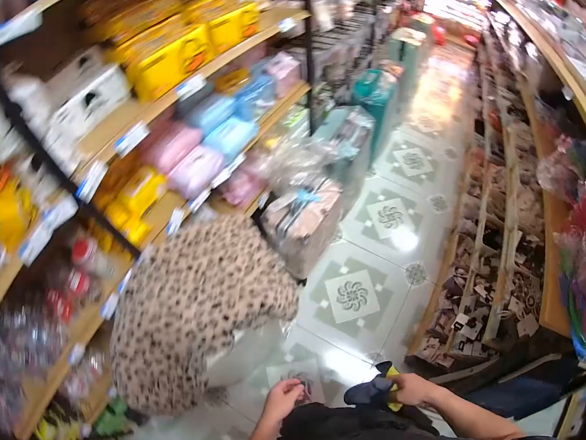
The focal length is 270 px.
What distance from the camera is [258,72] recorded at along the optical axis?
0.944 metres

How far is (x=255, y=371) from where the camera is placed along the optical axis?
3.974 ft

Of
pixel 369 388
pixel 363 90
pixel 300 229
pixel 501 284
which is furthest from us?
pixel 363 90

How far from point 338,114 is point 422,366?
1.385 meters

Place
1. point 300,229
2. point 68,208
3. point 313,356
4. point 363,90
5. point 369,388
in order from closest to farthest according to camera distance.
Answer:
point 68,208 → point 369,388 → point 300,229 → point 313,356 → point 363,90

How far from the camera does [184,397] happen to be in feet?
1.970

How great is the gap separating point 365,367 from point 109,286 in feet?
3.975

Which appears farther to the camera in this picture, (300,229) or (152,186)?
(300,229)

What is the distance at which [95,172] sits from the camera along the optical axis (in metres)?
0.439

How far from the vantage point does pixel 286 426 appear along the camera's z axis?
69.6 cm

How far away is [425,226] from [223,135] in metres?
1.323

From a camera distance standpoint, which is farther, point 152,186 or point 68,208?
point 152,186

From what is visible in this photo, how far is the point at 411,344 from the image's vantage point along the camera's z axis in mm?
1230

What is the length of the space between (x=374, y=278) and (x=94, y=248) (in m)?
1.351

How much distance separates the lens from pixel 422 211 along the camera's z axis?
1625 mm

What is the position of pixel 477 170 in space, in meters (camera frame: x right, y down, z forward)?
(1.198, -0.291, 1.445)

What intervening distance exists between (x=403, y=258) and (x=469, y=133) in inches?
46.68

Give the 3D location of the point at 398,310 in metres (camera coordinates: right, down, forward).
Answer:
(0.574, 0.500, 1.354)

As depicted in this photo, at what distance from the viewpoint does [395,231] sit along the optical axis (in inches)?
61.89

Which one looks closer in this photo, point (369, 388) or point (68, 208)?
point (68, 208)

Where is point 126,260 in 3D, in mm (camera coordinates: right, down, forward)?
(-471, 126, 669)

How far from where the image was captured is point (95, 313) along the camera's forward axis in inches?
23.50

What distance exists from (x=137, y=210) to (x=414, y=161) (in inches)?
71.20
